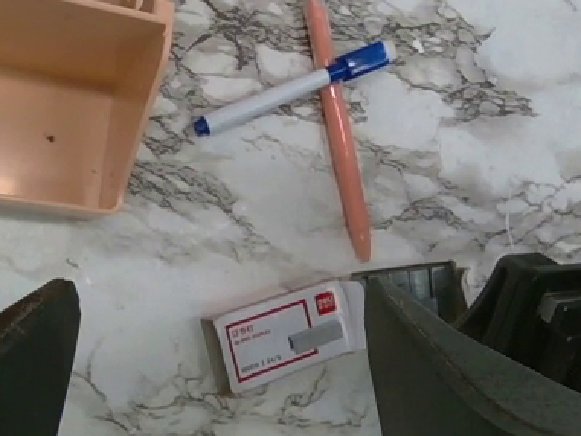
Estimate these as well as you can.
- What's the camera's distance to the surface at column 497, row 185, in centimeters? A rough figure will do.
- 39 centimeters.
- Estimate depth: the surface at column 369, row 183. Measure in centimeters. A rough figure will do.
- 35 centimeters.
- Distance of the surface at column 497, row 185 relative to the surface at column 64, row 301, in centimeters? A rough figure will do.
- 31 centimeters.
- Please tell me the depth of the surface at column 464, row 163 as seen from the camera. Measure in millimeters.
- 383 millimeters.
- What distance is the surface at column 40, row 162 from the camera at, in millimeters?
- 278 millimeters.
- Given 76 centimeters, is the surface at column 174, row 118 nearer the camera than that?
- Yes.
